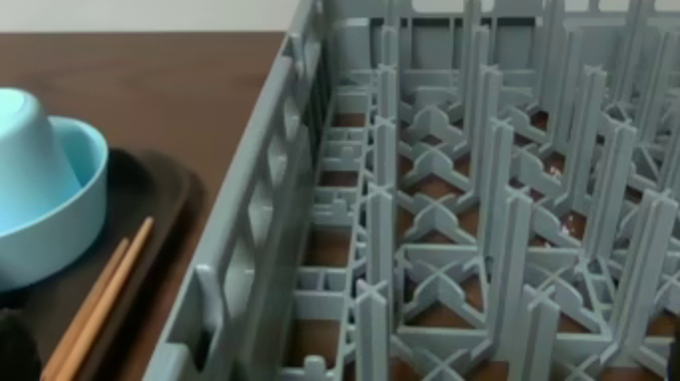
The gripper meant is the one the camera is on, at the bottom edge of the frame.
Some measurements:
the light-blue bowl at (2, 262) forward distance from tips along the gripper's pointing direction = 19.3 cm
claw tip to the small blue cup at (2, 177) distance = 27.0 cm
left/right shift for the light-blue bowl at (2, 262) = left by 17.1 cm
